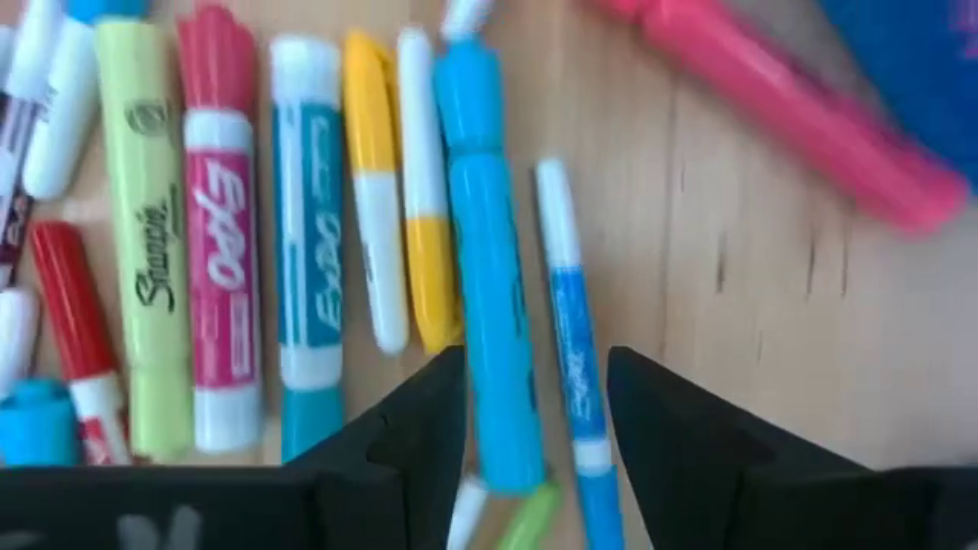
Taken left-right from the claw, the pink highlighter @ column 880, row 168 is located 90 mm right.
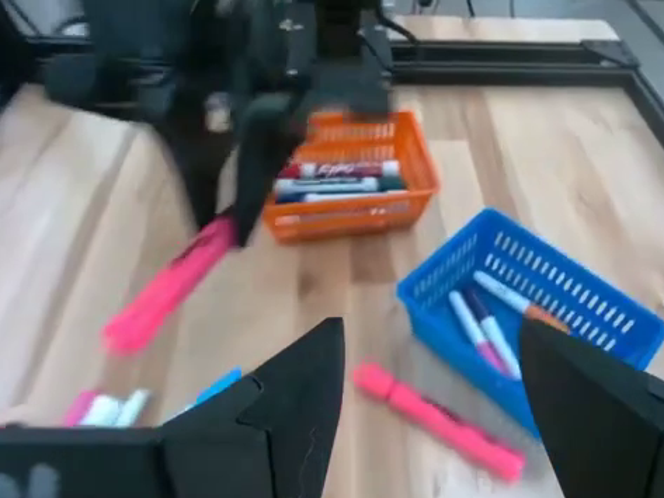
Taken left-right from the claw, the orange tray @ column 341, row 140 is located 55 mm left.
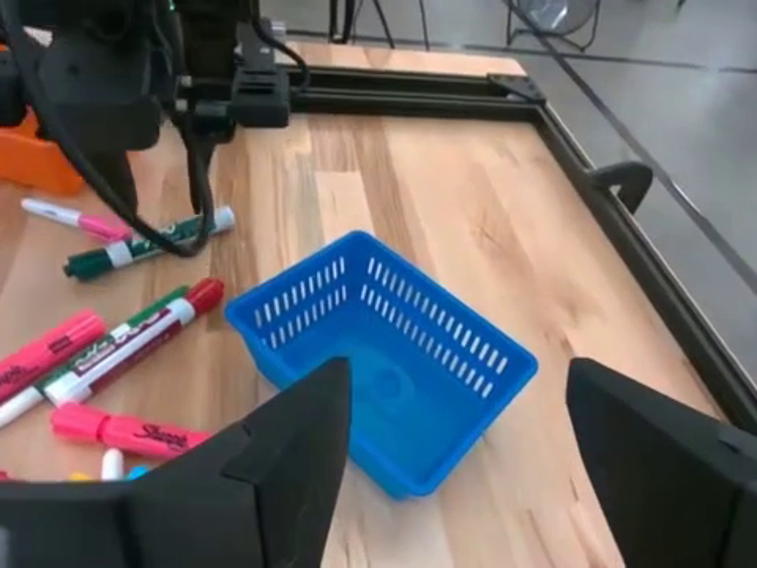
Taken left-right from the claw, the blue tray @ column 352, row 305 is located 54 mm left.
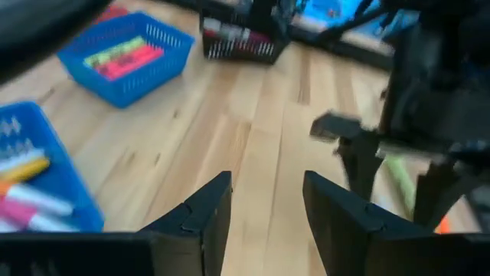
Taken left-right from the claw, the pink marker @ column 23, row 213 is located 195 mm left.
